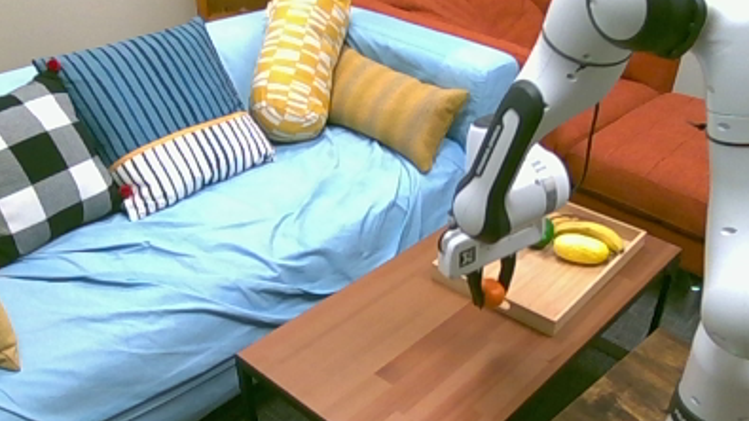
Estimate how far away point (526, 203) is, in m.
1.022
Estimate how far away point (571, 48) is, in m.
0.878
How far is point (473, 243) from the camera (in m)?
1.194
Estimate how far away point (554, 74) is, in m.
0.903
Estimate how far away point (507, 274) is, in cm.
128.6
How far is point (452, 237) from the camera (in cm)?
118.4
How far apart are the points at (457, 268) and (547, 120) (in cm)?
35.0
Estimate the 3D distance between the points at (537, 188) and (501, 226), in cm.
8.0
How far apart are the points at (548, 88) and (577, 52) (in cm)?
5.3
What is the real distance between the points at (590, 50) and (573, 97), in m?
0.061
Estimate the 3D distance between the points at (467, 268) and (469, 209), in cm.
19.4
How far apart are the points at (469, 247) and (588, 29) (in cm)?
42.8
